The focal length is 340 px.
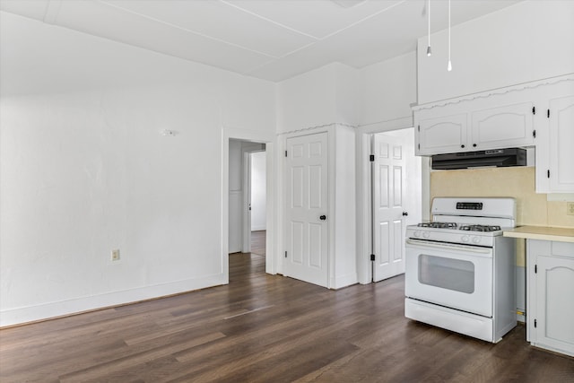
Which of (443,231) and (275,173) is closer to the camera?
(443,231)

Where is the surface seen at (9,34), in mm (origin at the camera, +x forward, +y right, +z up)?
(3223, -2600, 1470)

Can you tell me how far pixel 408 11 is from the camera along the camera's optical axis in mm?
3180

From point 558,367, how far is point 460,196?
1.72 m

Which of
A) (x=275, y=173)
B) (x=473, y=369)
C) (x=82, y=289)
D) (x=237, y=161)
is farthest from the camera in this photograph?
(x=237, y=161)

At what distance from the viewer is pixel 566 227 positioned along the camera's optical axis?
299 centimetres

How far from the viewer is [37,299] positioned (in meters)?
3.35

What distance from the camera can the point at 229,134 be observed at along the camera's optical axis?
476 cm

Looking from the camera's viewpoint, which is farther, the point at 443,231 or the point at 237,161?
the point at 237,161

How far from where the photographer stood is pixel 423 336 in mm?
2994

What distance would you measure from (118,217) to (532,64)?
4329mm

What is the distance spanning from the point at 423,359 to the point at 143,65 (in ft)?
13.6

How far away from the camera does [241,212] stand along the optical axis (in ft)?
23.1

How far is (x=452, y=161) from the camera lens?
11.2 ft

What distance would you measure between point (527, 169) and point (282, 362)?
2.82 metres

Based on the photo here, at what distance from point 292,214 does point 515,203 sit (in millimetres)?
2750

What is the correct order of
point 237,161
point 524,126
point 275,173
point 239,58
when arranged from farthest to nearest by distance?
point 237,161 → point 275,173 → point 239,58 → point 524,126

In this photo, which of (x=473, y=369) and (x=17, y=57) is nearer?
(x=473, y=369)

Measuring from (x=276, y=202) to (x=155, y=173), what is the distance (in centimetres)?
183

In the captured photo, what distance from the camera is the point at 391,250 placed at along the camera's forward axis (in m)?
4.97

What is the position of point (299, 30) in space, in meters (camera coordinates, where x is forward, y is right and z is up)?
(3.58, 0.13, 1.68)

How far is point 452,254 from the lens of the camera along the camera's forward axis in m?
3.02

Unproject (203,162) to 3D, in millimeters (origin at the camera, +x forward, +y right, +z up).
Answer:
(4520, -1101, 377)
